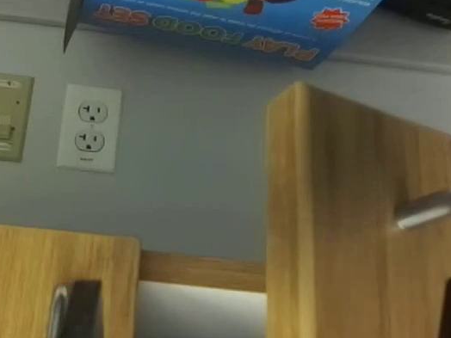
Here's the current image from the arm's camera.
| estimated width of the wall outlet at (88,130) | 0.067 meters |
